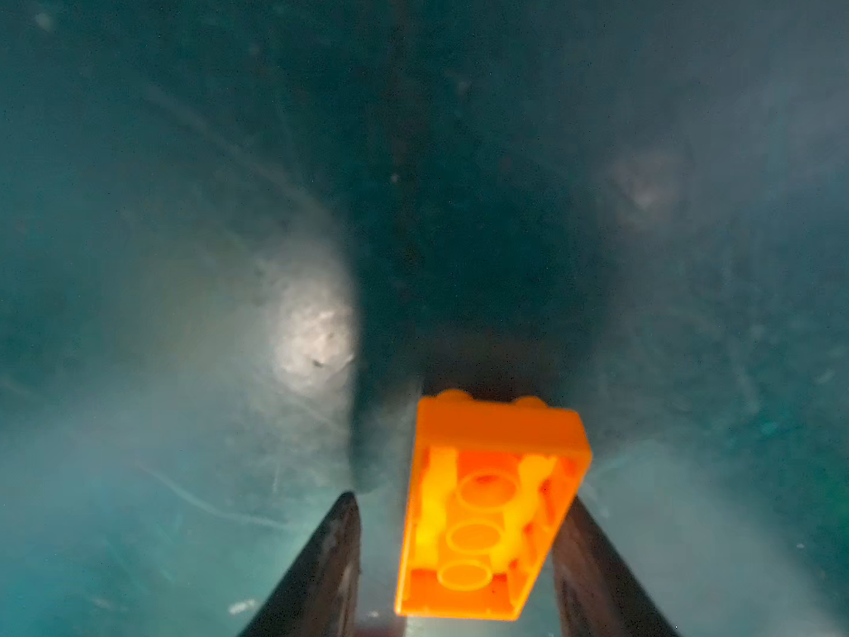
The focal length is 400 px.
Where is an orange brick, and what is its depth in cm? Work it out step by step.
Location: (501, 460)
Endpoints: (408, 499), (564, 517)
Apparent size = √((564 - 408)² + (517 - 499)²) = 157 px
Actual size ≈ 3.0 cm
Depth = focal length · actual size / apparent size = 400 · 3.0 / 157 = 7.6 cm
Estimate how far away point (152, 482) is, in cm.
9.9
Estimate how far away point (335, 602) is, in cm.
8.8
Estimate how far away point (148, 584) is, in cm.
12.3
